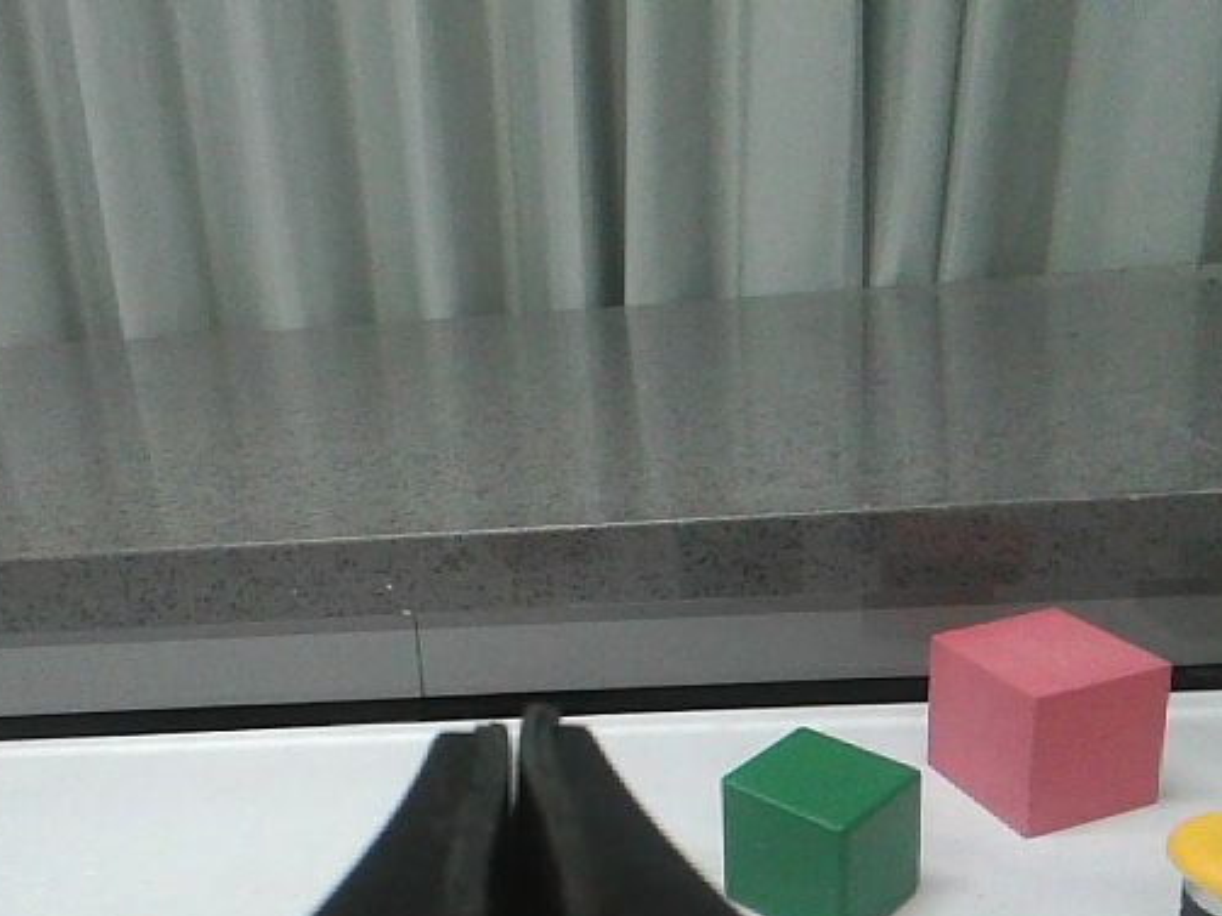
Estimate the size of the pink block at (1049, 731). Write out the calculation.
Physical size: about 9.2 cm
Opposite edges: (1049, 608), (1049, 832)
Size in pixels = 832 - 608 = 224 px
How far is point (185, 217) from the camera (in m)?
1.177
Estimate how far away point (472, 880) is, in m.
0.089
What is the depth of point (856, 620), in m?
0.549
